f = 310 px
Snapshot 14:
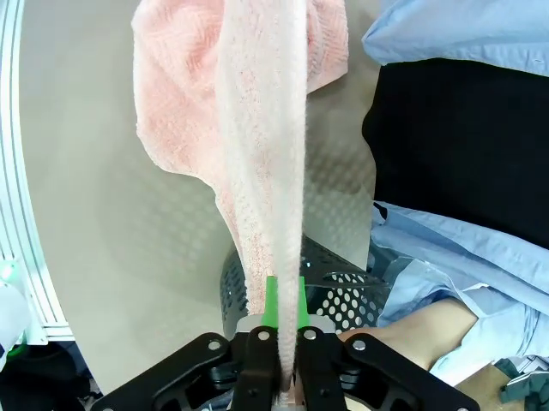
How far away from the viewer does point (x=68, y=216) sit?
0.405 m.

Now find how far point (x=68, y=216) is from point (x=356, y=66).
0.521 m.

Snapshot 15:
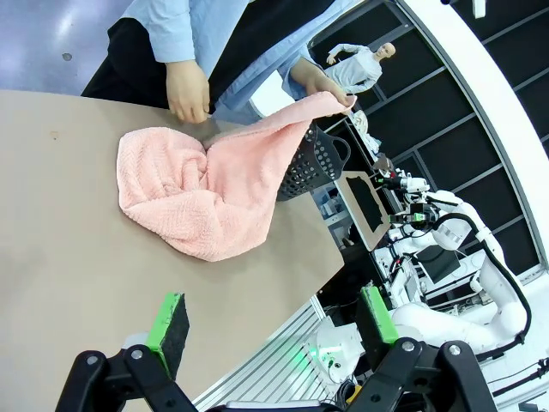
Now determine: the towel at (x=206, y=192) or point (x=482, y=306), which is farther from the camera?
Point (x=482, y=306).

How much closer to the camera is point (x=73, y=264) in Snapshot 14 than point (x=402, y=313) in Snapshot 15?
0.446 m.

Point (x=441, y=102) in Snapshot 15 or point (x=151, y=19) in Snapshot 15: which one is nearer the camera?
Point (x=151, y=19) in Snapshot 15.

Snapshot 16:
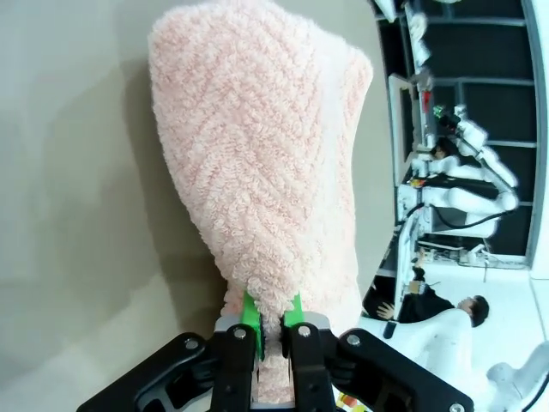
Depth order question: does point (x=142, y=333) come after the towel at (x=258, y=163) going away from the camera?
Yes.

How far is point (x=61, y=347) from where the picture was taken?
0.107 m.

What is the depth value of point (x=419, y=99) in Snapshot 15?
4.432 m.

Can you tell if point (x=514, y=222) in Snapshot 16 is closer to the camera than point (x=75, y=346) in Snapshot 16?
No.

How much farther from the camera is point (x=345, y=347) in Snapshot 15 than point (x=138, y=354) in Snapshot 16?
0.814 m.

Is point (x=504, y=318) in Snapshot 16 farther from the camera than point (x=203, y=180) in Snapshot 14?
Yes.

